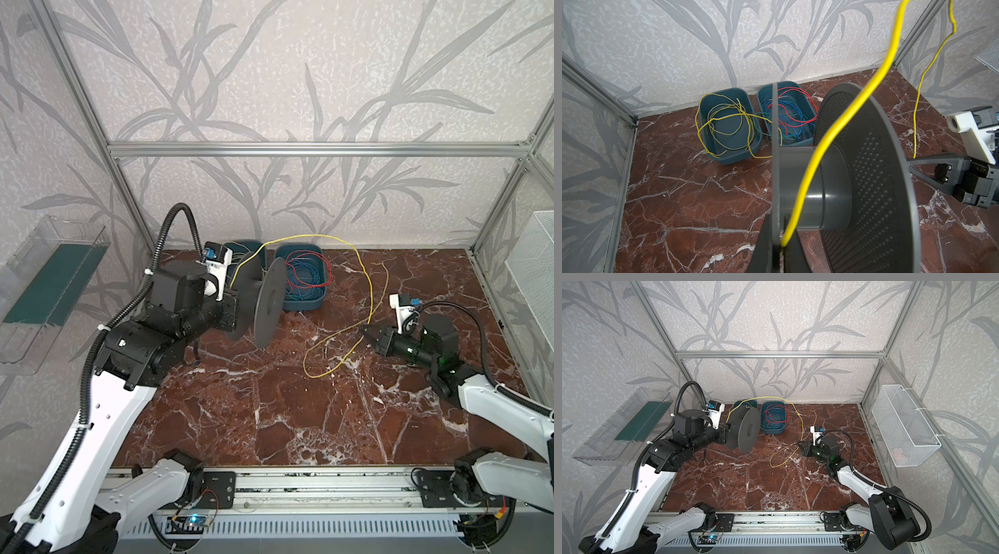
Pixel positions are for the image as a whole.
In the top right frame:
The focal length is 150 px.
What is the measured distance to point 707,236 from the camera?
38.4 centimetres

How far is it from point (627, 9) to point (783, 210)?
0.55 metres

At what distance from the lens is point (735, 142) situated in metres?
0.51

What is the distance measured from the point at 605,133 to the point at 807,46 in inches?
28.70

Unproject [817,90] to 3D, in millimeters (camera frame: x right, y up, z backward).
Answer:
(160, 178, -646)

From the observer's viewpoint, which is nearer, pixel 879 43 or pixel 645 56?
pixel 645 56

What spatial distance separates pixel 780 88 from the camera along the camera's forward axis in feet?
1.89

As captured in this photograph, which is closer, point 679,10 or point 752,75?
point 679,10

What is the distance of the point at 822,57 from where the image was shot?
2.134 feet

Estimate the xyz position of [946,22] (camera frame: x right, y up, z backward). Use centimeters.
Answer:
(64.1, 40.9, -59.0)

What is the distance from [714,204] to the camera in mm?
420

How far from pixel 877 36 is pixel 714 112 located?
736 mm

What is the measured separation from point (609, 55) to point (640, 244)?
46.8 cm

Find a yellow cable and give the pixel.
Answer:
[808,169]

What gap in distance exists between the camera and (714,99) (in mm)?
538

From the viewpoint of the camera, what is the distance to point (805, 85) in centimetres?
66.0

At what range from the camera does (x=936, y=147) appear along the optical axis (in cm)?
53.5

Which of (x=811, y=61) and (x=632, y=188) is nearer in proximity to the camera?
(x=632, y=188)
